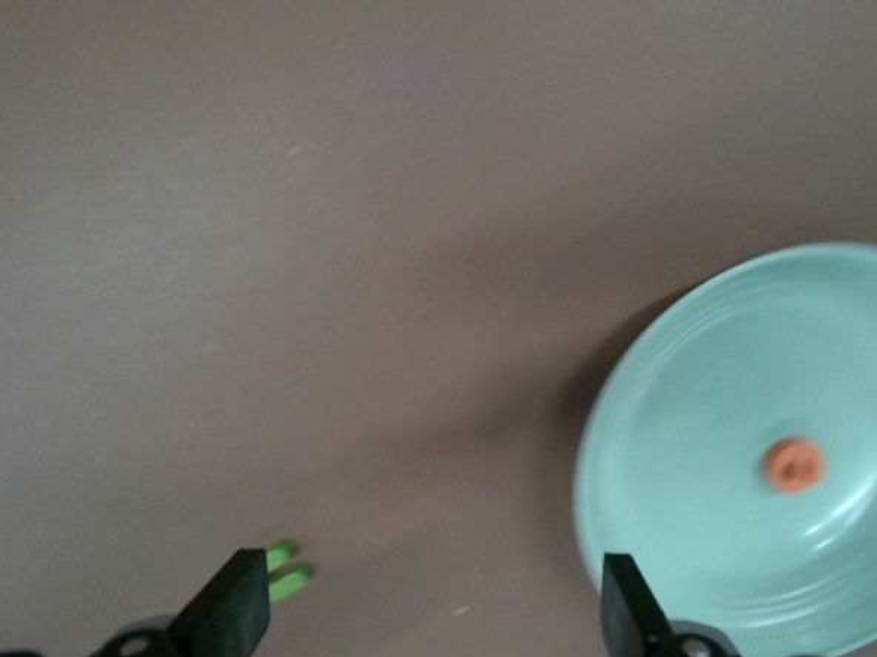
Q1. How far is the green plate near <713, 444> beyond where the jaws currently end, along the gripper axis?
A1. 9.7 cm

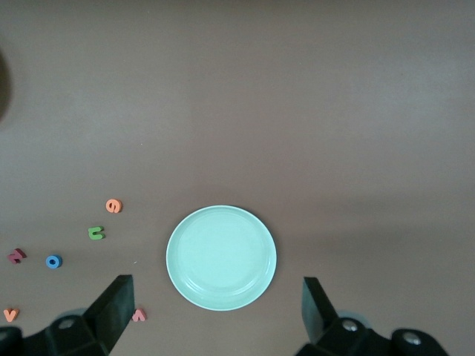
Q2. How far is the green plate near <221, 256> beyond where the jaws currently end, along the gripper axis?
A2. 35.7 cm

